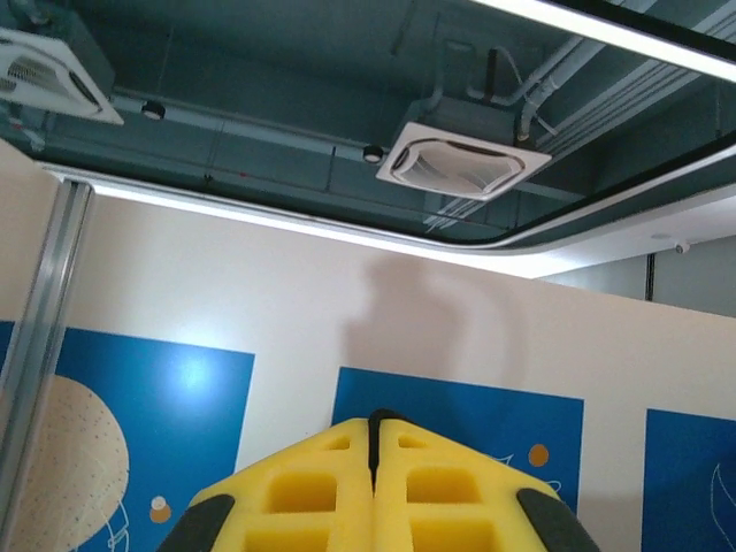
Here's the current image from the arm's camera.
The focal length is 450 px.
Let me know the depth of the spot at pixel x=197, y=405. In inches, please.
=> 24.3 in
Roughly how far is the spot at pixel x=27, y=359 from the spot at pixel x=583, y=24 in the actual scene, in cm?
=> 184.3 cm
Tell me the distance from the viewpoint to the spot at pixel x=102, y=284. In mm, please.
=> 610 mm
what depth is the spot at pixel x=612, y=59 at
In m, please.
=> 2.317 m
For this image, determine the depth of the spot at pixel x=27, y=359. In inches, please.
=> 21.7 in
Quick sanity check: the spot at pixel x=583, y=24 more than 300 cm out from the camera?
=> no
